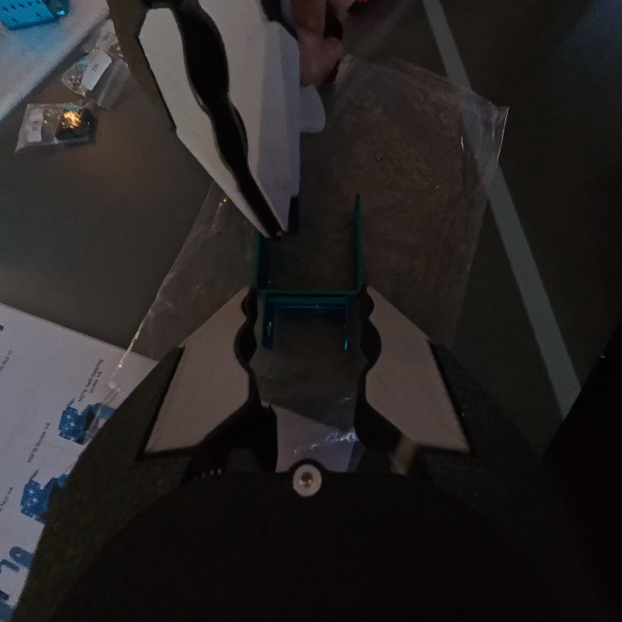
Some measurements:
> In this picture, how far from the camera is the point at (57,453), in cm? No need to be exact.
Around 15 cm
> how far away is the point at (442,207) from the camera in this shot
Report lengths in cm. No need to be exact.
Around 17 cm
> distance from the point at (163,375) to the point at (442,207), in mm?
Around 176 mm
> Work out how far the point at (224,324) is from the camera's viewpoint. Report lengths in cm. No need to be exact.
Around 10 cm
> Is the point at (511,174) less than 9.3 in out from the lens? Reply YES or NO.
YES
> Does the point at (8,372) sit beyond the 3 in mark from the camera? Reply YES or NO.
YES
